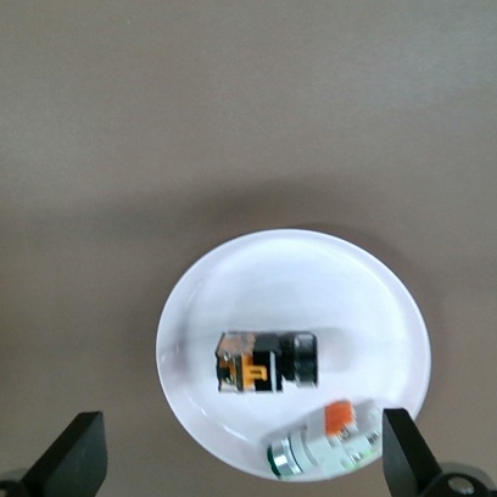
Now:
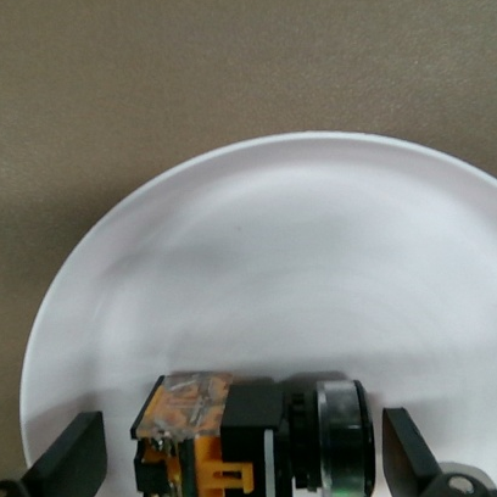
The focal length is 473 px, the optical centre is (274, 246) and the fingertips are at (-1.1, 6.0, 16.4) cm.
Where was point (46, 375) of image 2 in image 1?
[168, 330]
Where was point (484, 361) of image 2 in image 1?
[372, 330]
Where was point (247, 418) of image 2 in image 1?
[264, 348]
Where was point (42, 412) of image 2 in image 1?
[165, 347]
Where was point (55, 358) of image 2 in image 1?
[171, 322]
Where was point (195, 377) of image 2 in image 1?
[239, 333]
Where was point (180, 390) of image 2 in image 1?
[233, 338]
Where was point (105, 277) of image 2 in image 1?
[195, 284]
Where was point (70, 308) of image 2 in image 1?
[179, 299]
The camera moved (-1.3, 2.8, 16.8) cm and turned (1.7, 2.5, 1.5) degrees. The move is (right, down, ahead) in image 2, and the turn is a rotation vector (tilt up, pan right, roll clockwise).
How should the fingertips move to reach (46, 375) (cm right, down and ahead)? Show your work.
Same point in image 1: (168, 330)
Lens distortion: small
Corrected for the turn = (168, 330) rotated by (-1.7, -2.5, -1.5) degrees = (148, 349)
Parallax in x = 148 − 46 = 102 px
Pixels from centre = 148 − 274 = -126 px
Depth = (focal length × move right − pixels from centre × move ahead) ÷ parallax = (473 × (-1.3) − (-126) × 16.8) ÷ 102 = (-614.9 − (-2116.8)) ÷ 102 = 1501.9 ÷ 102 = 14.7 cm
Right of the camera = (x − centre x) × depth ÷ focal length = (46 − 274) × 14.7 ÷ 473 = -7.1 cm
Down from the camera = (y − centre y) × depth ÷ focal length = (375 − 246) × 14.7 ÷ 473 = 4.0 cm
Offset = (right, down, depth) − fingertips = (-7.1, 4.0, 14.7) − (-1.1, 6.0, 16.4) = (-6.0, -2.0, -1.7) cm
Between the fingers? no
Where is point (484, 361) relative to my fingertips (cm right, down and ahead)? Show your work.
Same point in image 1: (372, 330)
Lens distortion: small
Corrected for the turn = (372, 330) rotated by (-1.7, -2.5, -1.5) degrees = (353, 341)
Parallax in x = 353 − 484 = -131 px
Pixels from centre = 353 − 274 = 79 px
Depth = (focal length × move right − pixels from centre × move ahead) ÷ parallax = (473 × (-1.3) − 79 × 16.8) ÷ (-131) = (-614.9 − 1327.2) ÷ (-131) = -1942.1 ÷ (-131) = 14.8 cm
Right of the camera = (x − centre x) × depth ÷ focal length = (484 − 274) × 14.8 ÷ 473 = 6.6 cm
Down from the camera = (y − centre y) × depth ÷ focal length = (361 − 246) × 14.8 ÷ 473 = 3.6 cm
Offset = (right, down, depth) − fingertips = (6.6, 3.6, 14.8) − (-1.1, 6.0, 16.4) = (7.7, -2.4, -1.6) cm
Between the fingers? no
